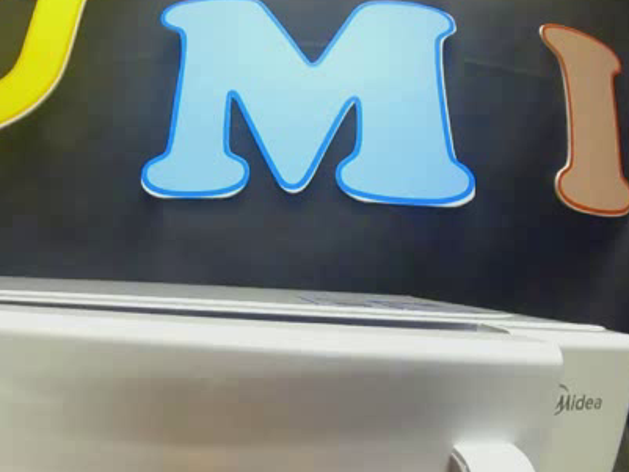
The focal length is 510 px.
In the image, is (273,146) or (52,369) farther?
(273,146)

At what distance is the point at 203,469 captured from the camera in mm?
121

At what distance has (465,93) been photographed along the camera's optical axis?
1.872 feet

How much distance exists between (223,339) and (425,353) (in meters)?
0.05

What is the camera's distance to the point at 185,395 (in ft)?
0.40

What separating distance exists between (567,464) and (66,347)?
0.618 feet

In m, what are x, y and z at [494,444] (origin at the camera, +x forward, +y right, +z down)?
(0.133, 0.055, 0.067)

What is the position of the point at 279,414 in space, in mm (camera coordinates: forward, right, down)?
(125, -8, 53)

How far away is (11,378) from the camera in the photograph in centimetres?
11.7

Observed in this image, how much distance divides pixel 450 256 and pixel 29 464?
19.10 inches

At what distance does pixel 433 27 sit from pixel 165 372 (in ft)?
2.00

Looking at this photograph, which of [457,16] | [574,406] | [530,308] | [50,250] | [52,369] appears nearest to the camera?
[52,369]

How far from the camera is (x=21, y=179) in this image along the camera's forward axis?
507 millimetres

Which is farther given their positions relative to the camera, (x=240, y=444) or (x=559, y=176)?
(x=559, y=176)

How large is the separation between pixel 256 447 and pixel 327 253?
40.1cm

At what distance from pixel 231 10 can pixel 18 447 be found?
0.59 meters

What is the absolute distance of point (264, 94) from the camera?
1.777ft

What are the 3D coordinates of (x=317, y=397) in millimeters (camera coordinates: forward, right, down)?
(126, 1, 47)

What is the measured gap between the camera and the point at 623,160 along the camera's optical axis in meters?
0.60

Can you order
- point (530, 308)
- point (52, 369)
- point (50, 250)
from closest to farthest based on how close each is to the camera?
point (52, 369) < point (50, 250) < point (530, 308)

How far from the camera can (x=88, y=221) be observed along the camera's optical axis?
508mm

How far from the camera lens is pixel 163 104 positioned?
53.5 centimetres
